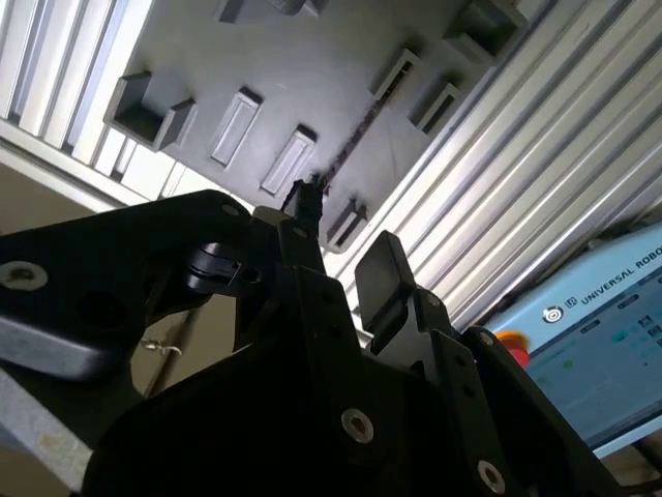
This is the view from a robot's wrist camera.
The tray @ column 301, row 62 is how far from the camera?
The tray @ column 301, row 62 sits about 0.279 meters away.
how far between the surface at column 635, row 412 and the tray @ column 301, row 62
That's roughly 0.455 meters.
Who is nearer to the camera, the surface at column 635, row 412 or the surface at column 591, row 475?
The surface at column 591, row 475 is closest.
